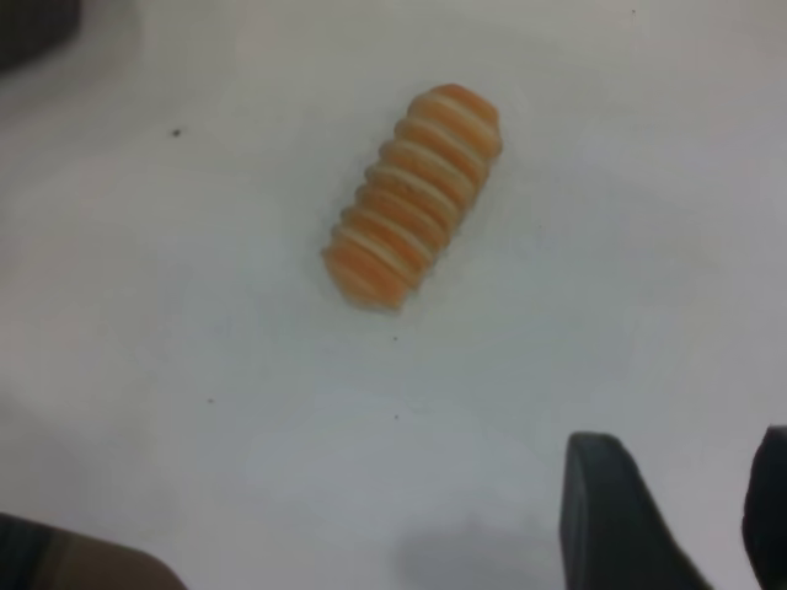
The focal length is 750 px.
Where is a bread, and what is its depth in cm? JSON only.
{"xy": [413, 197], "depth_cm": 41.6}
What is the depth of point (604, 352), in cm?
43.9
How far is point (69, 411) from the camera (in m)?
0.421
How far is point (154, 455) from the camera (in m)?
0.416
